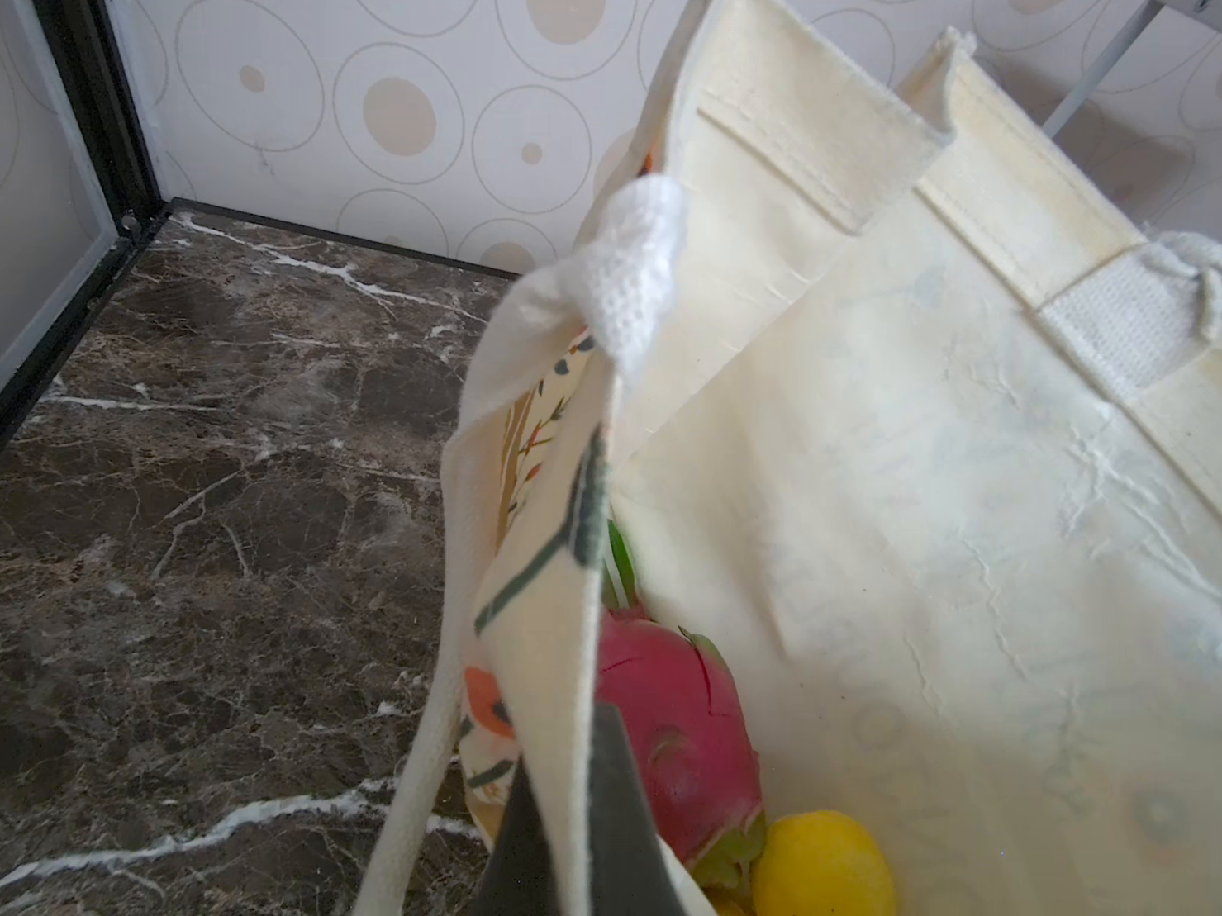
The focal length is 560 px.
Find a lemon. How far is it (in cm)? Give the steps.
Position in the image: (819, 869)
Opposite edges: (756, 863), (886, 863)
Span in the image = 886 - 756 = 130 px
Actual span ≈ 5.5 cm
Distance = focal length · actual span / span in the image = 560 · 5.5 / 130 = 23.7 cm
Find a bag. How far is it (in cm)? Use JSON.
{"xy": [956, 470], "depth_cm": 21.8}
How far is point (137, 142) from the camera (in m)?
0.445
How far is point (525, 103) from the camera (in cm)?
45.5
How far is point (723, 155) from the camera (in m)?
0.151
